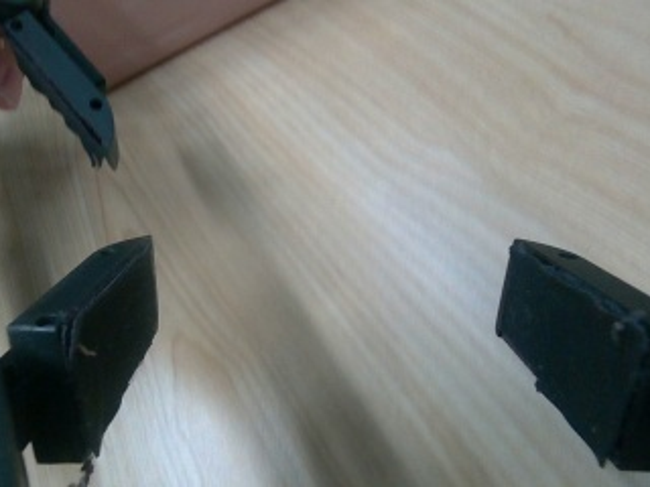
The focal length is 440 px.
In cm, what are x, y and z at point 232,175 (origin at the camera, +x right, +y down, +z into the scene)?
(-4.2, -3.1, 19.7)

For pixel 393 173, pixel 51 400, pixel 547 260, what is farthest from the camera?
pixel 393 173

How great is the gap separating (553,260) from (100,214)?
7.25 inches

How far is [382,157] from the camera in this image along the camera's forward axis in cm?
19.1

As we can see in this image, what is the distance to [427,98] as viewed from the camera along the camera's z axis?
0.206 metres

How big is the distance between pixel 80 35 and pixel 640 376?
0.258 metres

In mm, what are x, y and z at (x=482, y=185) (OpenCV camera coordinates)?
(60, -22, 177)

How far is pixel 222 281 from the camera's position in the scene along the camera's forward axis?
6.64 inches

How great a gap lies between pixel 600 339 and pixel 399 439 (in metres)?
0.077

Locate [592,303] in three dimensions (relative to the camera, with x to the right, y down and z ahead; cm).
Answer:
(4.2, 0.9, 7.3)

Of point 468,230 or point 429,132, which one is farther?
point 429,132

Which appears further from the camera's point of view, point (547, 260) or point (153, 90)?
point (153, 90)

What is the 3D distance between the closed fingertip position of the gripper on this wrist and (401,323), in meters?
0.051

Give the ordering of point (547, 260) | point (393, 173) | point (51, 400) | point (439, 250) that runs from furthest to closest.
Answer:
point (393, 173), point (439, 250), point (547, 260), point (51, 400)

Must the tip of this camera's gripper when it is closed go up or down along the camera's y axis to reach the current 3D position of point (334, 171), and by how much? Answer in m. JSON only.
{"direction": "up", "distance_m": 0.037}

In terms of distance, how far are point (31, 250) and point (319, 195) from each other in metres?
0.134

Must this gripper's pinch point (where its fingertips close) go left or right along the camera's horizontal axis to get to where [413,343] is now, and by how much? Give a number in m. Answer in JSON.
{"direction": "right", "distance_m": 0.030}

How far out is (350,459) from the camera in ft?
0.430

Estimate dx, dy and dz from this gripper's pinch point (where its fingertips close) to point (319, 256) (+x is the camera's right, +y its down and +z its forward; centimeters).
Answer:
(0.0, -0.1, 5.6)

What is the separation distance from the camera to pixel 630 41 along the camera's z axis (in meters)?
0.207

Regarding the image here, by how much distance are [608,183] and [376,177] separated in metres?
0.083

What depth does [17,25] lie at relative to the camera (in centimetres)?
11.0

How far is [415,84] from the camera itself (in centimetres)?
21.2

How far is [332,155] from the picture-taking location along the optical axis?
19.5 cm

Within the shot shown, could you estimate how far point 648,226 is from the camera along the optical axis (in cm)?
15.9

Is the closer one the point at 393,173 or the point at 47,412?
the point at 47,412

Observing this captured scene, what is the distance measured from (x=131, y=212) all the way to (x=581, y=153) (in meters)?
0.188
